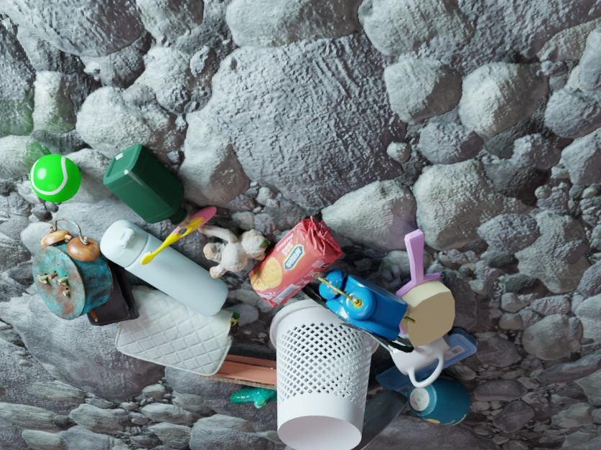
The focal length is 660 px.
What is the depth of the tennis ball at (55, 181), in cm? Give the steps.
Opposite edges: (29, 177), (81, 177)
Actual size across the view ≈ 7.0 cm
Apparent size = 81 - 29 = 52 px
Distance = focal length × actual size / apparent size = 660 × 7.0 / 52 = 88.8 cm
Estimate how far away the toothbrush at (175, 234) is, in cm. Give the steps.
Opposite edges: (140, 264), (215, 206)
Actual size across the view ≈ 13.6 cm
Apparent size = √((215 - 140)² + (264 - 206)²) = 95 px
Distance = focal length × actual size / apparent size = 660 × 13.6 / 95 = 94.5 cm
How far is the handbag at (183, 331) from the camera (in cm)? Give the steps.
Opposite edges: (119, 324), (227, 355)
Actual size across the view ≈ 19.3 cm
Apparent size = √((227 - 119)² + (355 - 324)²) = 112 px
Distance = focal length × actual size / apparent size = 660 × 19.3 / 112 = 113.7 cm
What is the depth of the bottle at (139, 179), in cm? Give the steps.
Opposite edges: (114, 156), (183, 219)
Actual size across the view ≈ 12.8 cm
Apparent size = √((183 - 114)² + (219 - 156)²) = 93 px
Distance = focal length × actual size / apparent size = 660 × 12.8 / 93 = 90.8 cm
